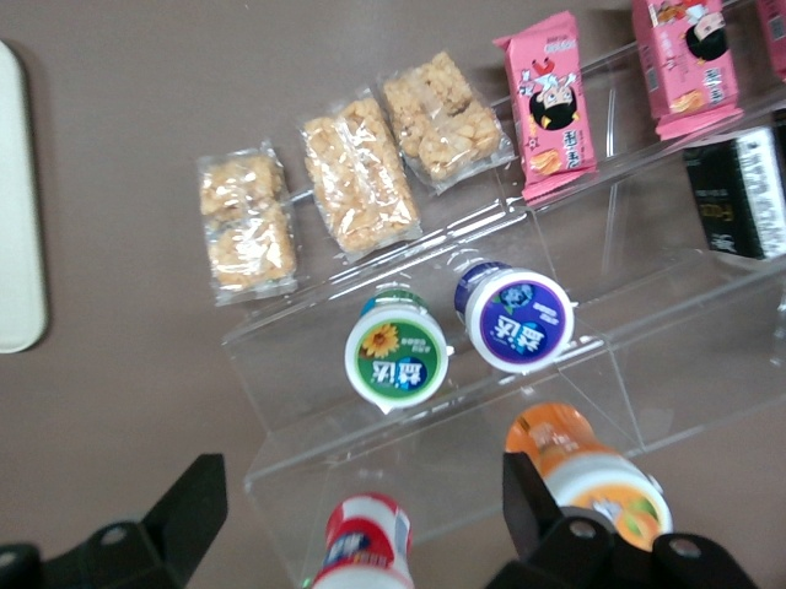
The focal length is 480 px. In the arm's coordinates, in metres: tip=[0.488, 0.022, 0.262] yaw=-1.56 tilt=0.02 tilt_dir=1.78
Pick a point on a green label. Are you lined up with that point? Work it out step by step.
Green label: pixel (399, 358)
Spot straight below the gripper: (383, 372)
Offset right in the picture: about 0.008 m
Offset up in the picture: about 0.007 m
Picture right, in the arm's axes = (cos(yaw), sin(yaw)) = (cos(-1.56), sin(-1.56)) = (0.011, -1.000)
Picture up, in the arm's axes = (-sin(yaw), cos(yaw)) = (1.000, 0.011)
Move = offset right * picture right + offset up * picture up = 0.008 * (0.011, -1.000) + 0.007 * (1.000, 0.011) = (0.007, -0.008) m
Goal = tip + move = (0.488, 0.022) + (0.007, -0.008) = (0.495, 0.014) m
Length of the move = sqrt(0.007^2 + (-0.008)^2) = 0.011 m
Lined up (within 0.02 m)? 0.011 < 0.02, so yes
